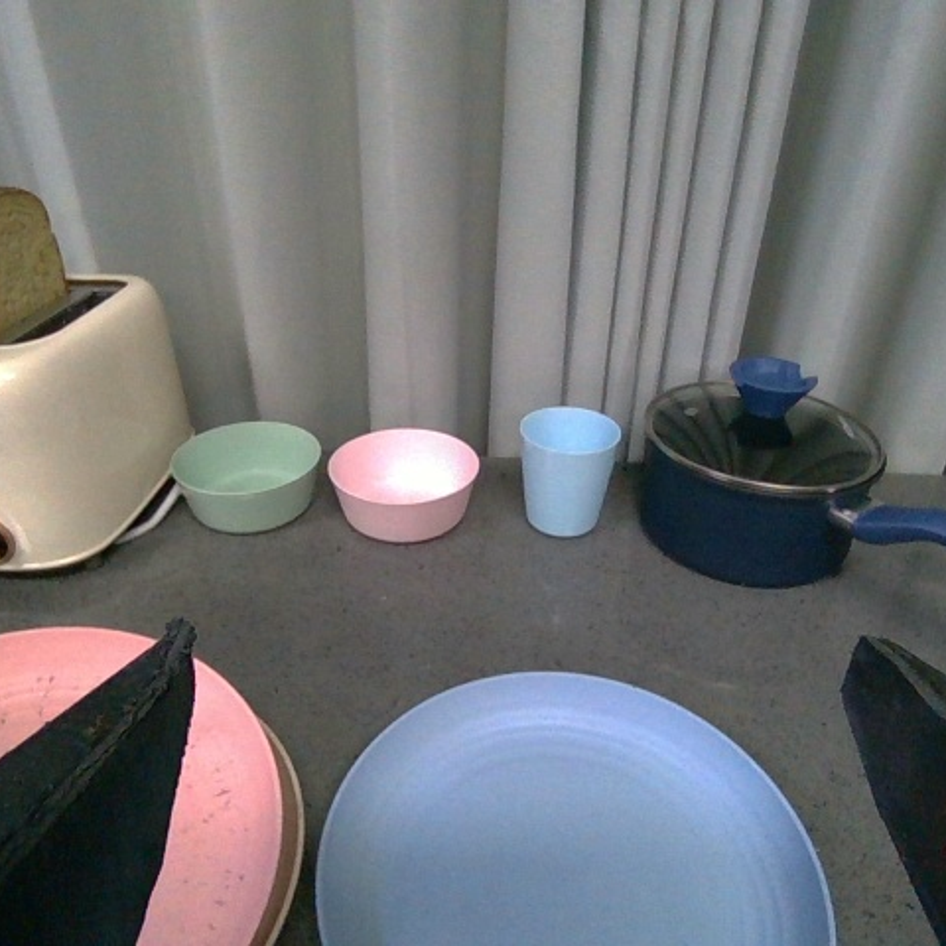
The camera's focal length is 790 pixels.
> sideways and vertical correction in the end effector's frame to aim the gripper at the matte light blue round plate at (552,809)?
42 mm right, 261 mm down
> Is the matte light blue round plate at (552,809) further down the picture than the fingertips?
yes
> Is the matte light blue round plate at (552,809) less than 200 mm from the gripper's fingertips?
no
